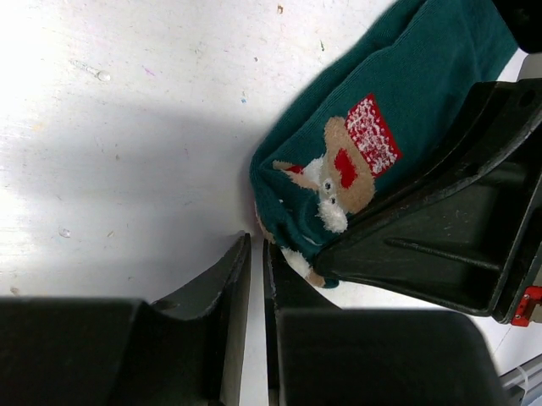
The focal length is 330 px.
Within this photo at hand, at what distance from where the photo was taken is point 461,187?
14.0 centimetres

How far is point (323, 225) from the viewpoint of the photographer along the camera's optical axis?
0.16 meters

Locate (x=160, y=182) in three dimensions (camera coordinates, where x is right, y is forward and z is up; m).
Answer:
(-0.042, 0.126, 0.009)

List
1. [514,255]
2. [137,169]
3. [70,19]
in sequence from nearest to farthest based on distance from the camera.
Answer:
[70,19] < [137,169] < [514,255]

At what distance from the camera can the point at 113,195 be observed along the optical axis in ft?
0.39

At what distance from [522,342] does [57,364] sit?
1.787 feet

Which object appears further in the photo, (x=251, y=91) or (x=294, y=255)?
(x=294, y=255)

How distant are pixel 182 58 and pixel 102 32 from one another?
0.03 meters

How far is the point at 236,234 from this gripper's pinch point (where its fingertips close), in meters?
0.01

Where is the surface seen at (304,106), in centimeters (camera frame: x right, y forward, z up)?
(1.6, 15.1, 4.5)

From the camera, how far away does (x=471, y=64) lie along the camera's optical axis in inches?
7.72

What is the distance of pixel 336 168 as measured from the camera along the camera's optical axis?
0.16m

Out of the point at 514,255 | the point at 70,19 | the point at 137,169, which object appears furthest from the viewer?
the point at 514,255

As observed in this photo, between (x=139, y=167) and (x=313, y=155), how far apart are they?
0.07m

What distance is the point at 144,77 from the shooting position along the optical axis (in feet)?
0.38

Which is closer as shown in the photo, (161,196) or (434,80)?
(161,196)

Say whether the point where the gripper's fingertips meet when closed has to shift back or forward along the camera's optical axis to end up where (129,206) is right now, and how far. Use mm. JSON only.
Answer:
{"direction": "back", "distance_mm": 27}

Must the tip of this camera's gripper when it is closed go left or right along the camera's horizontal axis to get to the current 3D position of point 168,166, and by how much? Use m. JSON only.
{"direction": "left", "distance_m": 0.033}

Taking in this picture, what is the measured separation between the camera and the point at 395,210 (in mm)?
152

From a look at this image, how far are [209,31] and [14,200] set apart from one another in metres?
0.09

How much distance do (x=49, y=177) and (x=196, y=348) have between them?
81mm

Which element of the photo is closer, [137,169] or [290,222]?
[137,169]

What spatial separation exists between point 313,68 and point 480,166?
0.272 ft

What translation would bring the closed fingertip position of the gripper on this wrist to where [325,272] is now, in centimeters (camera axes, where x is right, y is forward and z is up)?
(3.3, 1.3, -1.5)

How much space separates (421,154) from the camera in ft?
0.62

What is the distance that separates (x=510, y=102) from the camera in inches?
5.45

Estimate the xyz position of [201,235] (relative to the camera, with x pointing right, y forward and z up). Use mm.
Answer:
(-29, 141, -13)
